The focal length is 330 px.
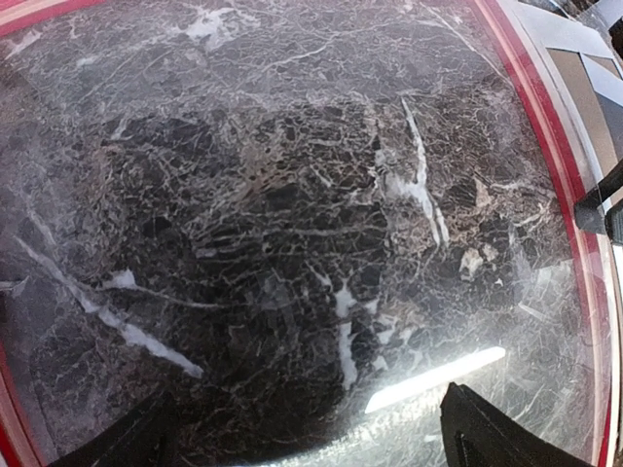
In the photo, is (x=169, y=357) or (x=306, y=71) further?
(x=306, y=71)

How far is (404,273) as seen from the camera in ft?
0.428

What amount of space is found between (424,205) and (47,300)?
15.4 centimetres

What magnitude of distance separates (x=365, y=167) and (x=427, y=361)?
0.280 feet

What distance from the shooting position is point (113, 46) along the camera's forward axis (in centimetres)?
11.1

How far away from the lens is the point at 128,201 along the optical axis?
0.346 feet

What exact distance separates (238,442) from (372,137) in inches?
5.18

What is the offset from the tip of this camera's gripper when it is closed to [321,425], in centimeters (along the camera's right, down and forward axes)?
(0.4, 1.8, 1.9)

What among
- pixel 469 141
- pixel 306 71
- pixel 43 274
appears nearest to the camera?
pixel 43 274

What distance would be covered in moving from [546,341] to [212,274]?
0.602 ft

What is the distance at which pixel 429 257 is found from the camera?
13.5 cm

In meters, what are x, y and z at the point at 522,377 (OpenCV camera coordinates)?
(0.119, 0.078, 0.143)

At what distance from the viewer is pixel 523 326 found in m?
0.147

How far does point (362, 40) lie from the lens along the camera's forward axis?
0.145m

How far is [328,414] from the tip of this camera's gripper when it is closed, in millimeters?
26

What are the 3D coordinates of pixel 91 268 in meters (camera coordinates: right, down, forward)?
(-0.073, 0.011, 0.099)

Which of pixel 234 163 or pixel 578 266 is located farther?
pixel 578 266

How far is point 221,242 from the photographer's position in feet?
0.370

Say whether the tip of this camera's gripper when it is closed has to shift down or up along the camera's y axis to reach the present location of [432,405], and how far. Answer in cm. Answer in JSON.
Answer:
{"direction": "down", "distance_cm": 2.0}

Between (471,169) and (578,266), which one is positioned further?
(578,266)

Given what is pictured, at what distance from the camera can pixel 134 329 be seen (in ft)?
0.328

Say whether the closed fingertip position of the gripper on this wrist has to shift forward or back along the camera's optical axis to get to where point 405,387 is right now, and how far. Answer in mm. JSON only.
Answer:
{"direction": "forward", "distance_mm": 31}

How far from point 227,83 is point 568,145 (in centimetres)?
23.0

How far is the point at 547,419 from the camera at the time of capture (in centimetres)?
14.6

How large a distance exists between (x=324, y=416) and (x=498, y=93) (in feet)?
0.659

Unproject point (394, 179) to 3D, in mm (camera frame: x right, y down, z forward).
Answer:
(38, -23, 136)

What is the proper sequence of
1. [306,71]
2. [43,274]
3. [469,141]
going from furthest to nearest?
[469,141]
[306,71]
[43,274]
